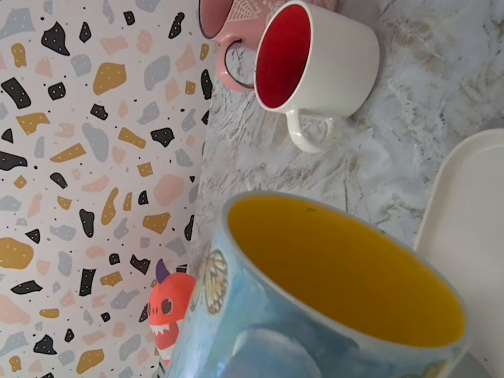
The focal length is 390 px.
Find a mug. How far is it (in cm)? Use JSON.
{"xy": [319, 50], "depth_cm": 30.8}
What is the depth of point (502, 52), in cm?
25.6
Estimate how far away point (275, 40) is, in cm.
36.5
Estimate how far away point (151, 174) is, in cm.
71.8
